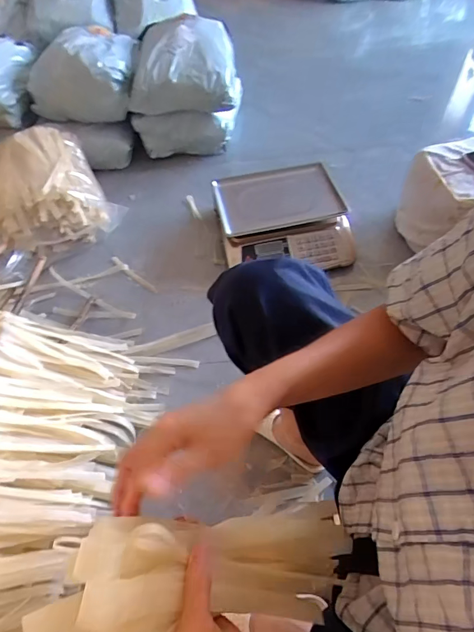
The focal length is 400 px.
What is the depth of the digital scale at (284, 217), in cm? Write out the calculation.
Edge pixels: (216, 213), (348, 213)
Physical span ≈ 35.8 cm
Apparent span = 348 − 216 = 132 px
Depth = focal length × physical span / apparent span = 400 × 35.8 / 132 = 108.5 cm
